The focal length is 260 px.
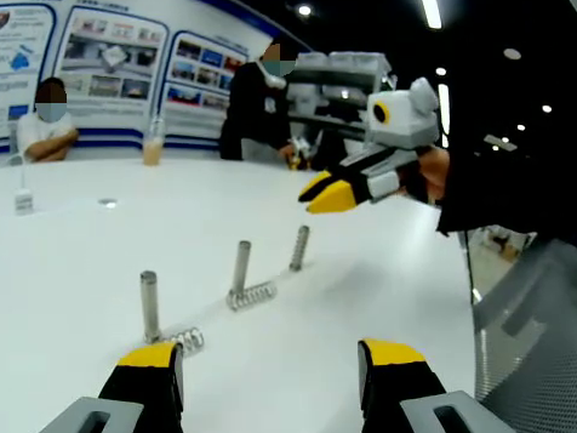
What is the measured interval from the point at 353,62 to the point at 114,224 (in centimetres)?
261.5

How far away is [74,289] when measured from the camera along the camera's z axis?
17.2 cm

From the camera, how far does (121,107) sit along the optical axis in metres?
1.66

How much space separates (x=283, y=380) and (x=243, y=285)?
0.11 meters

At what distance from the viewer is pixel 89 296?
0.17 metres

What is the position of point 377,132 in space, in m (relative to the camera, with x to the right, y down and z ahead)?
(0.109, -0.101, 0.288)

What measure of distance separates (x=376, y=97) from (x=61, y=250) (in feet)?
1.35

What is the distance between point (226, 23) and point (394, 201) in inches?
95.39

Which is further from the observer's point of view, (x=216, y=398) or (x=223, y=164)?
(x=223, y=164)

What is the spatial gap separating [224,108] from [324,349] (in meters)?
2.76

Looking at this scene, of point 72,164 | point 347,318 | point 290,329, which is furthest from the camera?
point 72,164

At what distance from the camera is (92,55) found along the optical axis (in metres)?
1.25

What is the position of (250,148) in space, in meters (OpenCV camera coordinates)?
(-0.228, -0.415, 1.520)

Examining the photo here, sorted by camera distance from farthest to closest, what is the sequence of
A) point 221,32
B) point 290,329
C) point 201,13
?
point 221,32, point 201,13, point 290,329

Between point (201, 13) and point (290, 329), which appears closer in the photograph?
point (290, 329)

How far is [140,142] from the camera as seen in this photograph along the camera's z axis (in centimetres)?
191.9

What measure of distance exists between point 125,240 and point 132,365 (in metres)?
0.27

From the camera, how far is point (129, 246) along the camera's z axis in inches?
10.81

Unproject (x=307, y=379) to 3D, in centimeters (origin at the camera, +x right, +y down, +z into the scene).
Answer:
(1.6, 11.9, 16.2)

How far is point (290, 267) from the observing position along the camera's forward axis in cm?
32.5

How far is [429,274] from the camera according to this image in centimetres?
40.4

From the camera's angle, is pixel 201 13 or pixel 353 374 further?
pixel 201 13

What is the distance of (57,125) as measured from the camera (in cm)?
99.6
